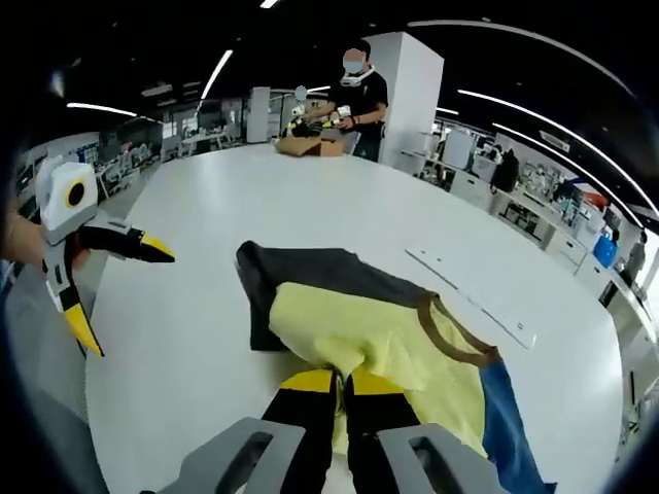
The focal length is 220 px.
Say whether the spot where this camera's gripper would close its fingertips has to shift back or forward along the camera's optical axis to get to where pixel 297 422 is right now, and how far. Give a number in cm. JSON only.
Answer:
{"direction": "back", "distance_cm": 6.9}

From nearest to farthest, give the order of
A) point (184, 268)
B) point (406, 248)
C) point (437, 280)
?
point (184, 268) < point (437, 280) < point (406, 248)

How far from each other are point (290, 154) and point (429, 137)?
1.718m

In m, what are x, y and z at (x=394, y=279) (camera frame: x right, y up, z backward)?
(0.084, -0.018, -0.316)

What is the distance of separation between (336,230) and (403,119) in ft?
8.531

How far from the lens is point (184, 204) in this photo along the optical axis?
470 millimetres

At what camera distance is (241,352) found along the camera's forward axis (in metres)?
0.198

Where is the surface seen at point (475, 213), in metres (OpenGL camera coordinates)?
(0.505, 0.200, -0.673)

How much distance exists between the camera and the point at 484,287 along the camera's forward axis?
13.10 inches

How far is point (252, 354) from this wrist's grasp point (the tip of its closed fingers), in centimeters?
12.6

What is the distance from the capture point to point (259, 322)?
23.0 centimetres

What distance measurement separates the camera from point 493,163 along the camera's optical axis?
59.27 inches

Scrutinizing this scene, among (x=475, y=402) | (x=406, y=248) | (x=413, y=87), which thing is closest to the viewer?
(x=475, y=402)

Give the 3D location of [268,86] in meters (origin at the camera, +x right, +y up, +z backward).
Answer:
(-1.814, 4.709, -4.000)

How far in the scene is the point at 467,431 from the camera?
139 mm

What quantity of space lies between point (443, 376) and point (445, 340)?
53 millimetres

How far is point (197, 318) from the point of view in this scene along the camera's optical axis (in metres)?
0.219

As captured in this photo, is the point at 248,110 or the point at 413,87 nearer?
the point at 413,87

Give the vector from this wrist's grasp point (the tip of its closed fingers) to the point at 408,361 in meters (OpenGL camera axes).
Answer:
(0.062, -0.043, -0.078)

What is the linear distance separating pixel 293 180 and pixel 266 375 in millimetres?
619

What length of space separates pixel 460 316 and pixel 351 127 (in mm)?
1283

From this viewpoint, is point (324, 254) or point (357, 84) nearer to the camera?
point (324, 254)

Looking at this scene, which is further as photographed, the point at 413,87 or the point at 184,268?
the point at 413,87

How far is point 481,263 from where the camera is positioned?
1.297 feet

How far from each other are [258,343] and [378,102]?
1.461 m

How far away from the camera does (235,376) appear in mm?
176

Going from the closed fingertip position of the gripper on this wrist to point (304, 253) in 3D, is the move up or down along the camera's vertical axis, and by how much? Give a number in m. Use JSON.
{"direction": "up", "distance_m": 0.077}
